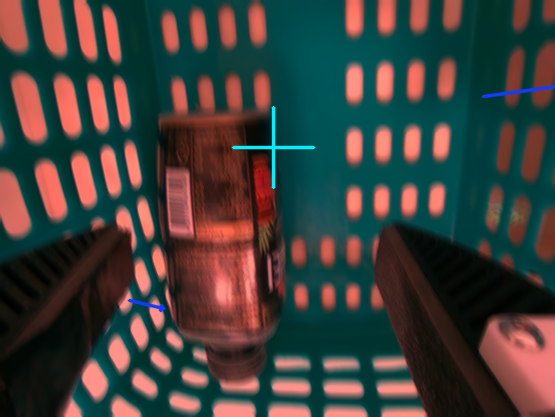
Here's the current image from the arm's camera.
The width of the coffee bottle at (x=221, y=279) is 6.3 cm.
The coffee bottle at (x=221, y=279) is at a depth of 17.5 cm.
